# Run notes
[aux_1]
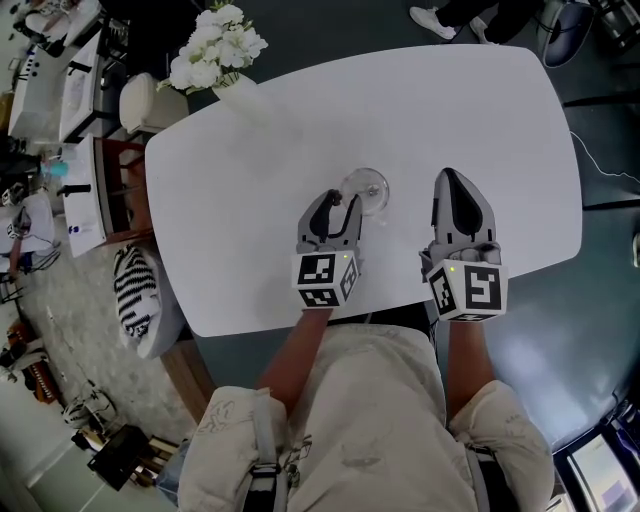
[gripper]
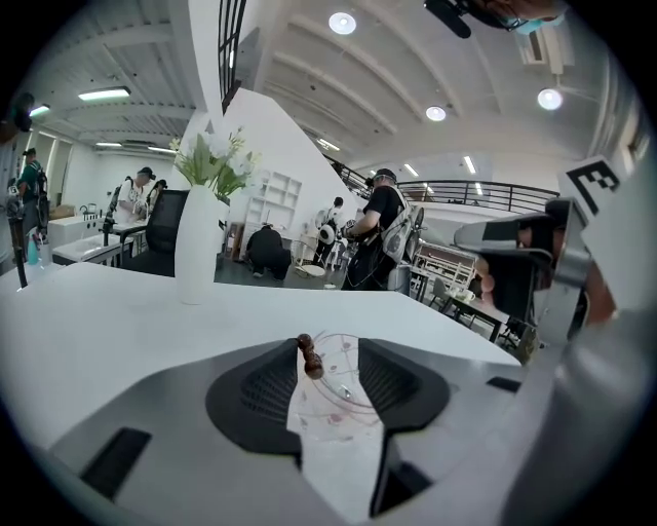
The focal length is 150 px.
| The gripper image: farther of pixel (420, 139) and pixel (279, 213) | Pixel (420, 139) |
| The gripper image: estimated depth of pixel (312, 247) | 425 cm |
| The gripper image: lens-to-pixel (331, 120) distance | 608 cm |
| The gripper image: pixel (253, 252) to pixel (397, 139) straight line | 829 cm |
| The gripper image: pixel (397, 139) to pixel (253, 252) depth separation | 383 cm |
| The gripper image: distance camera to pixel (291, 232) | 380 cm |
